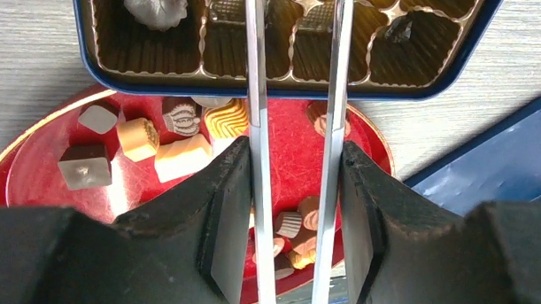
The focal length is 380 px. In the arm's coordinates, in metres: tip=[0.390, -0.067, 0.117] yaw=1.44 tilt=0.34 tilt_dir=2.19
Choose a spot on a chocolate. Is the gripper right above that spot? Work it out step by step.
Chocolate: pixel (85, 163)
Spot straight below the gripper: (269, 74)
Error right in the image ≈ -0.112 m
Error up in the image ≈ -0.068 m
Image right, in the arm's axes = (cos(yaw), sin(yaw)) = (cos(1.44), sin(1.44)) = (0.130, 0.991)
Image up, in the arm's axes = (-sin(yaw), cos(yaw)) = (-0.991, 0.130)
Move = error right × image right + error up × image up = -0.112 × (0.130, 0.991) + (-0.068) × (-0.991, 0.130) = (0.053, -0.120) m
Goal = tip + move = (0.390, -0.067) + (0.053, -0.120) = (0.443, -0.187) m
Distance to move = √(0.053² + (-0.120)²) = 0.131 m
Lined up (within 0.02 m)? 0.131 ≥ 0.02, so no
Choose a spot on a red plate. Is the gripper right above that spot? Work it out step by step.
Red plate: pixel (22, 181)
Spot straight below the gripper: (269, 74)
Error right in the image ≈ -0.162 m
Error up in the image ≈ -0.093 m
Image right, in the arm's axes = (cos(yaw), sin(yaw)) = (cos(1.44), sin(1.44)) = (0.130, 0.991)
Image up, in the arm's axes = (-sin(yaw), cos(yaw)) = (-0.991, 0.130)
Move = error right × image right + error up × image up = -0.162 × (0.130, 0.991) + (-0.093) × (-0.991, 0.130) = (0.071, -0.173) m
Goal = tip + move = (0.390, -0.067) + (0.071, -0.173) = (0.461, -0.240) m
Distance to move = √(0.071² + (-0.173)²) = 0.187 m
Lined up (within 0.02 m)? 0.187 ≥ 0.02, so no
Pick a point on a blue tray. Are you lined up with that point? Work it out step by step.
Blue tray: pixel (522, 163)
Spot straight below the gripper: (269, 74)
Error right in the image ≈ 0.264 m
Error up in the image ≈ -0.185 m
Image right, in the arm's axes = (cos(yaw), sin(yaw)) = (cos(1.44), sin(1.44)) = (0.130, 0.991)
Image up, in the arm's axes = (-sin(yaw), cos(yaw)) = (-0.991, 0.130)
Move = error right × image right + error up × image up = 0.264 × (0.130, 0.991) + (-0.185) × (-0.991, 0.130) = (0.218, 0.238) m
Goal = tip + move = (0.390, -0.067) + (0.218, 0.238) = (0.608, 0.171) m
Distance to move = √(0.218² + 0.238²) = 0.323 m
Lined up (within 0.02 m)? 0.323 ≥ 0.02, so no
